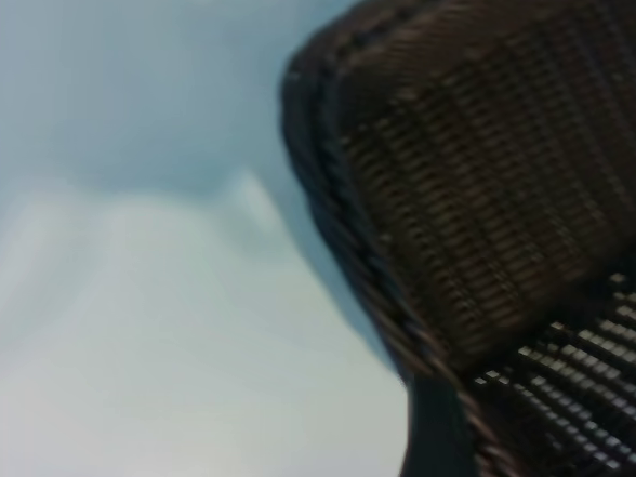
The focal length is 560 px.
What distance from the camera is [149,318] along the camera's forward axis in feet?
0.896

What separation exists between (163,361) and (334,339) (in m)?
0.089

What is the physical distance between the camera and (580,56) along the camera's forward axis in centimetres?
36.0

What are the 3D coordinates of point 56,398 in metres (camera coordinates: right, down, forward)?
(-0.122, 0.075, 0.265)

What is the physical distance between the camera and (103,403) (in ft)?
0.886

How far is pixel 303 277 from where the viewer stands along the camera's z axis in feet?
0.967

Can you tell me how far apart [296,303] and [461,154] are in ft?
0.445

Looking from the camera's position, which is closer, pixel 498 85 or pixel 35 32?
pixel 35 32

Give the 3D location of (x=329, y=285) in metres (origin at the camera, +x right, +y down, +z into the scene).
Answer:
(0.006, 0.025, 0.302)

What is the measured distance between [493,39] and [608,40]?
8.9cm

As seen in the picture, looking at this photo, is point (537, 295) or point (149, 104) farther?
point (537, 295)

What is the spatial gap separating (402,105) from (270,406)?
7.21 inches

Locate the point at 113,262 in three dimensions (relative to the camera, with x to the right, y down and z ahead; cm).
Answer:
(-9.7, 1.1, 26.8)

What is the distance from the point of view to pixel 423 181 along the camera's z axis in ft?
1.086

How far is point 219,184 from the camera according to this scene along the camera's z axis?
276 millimetres

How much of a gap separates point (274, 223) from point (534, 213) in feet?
0.560

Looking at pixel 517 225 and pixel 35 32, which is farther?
pixel 517 225

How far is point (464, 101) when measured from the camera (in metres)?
0.337

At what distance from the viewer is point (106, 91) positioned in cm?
26.3

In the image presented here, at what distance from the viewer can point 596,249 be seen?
363mm

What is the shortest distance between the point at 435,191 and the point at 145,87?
0.562ft
